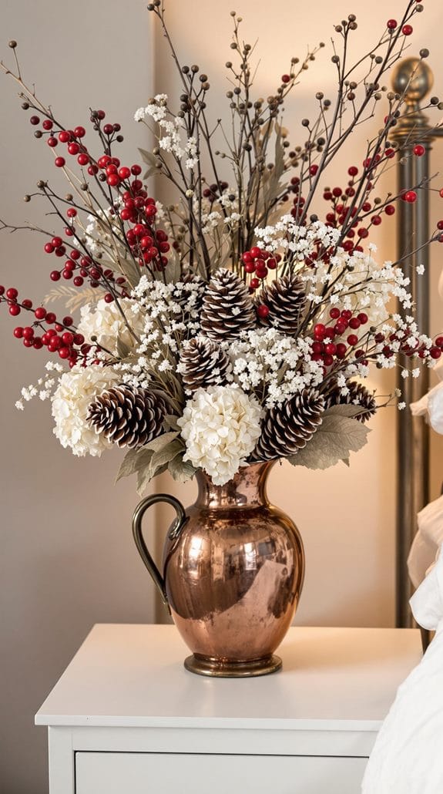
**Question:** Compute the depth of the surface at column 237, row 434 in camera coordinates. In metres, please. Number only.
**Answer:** 1.51

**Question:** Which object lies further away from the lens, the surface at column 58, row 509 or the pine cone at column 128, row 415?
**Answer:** surface at column 58, row 509

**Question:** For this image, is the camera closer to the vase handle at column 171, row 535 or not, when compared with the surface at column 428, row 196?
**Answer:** Yes.

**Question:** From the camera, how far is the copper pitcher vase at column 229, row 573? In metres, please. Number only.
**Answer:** 1.58

